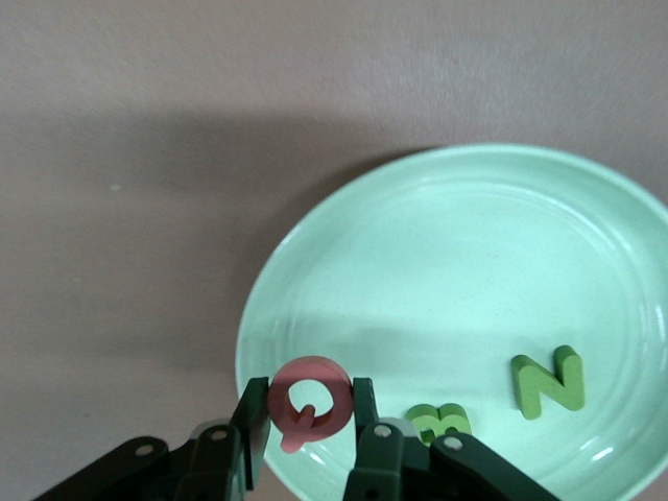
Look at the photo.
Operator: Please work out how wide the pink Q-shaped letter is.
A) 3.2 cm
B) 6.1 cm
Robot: A) 3.2 cm
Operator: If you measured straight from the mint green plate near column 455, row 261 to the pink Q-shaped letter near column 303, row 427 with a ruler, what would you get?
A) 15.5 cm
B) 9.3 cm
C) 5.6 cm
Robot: B) 9.3 cm
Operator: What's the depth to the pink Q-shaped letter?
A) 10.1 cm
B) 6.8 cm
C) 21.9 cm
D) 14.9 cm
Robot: D) 14.9 cm
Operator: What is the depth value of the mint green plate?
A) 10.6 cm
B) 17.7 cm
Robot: B) 17.7 cm
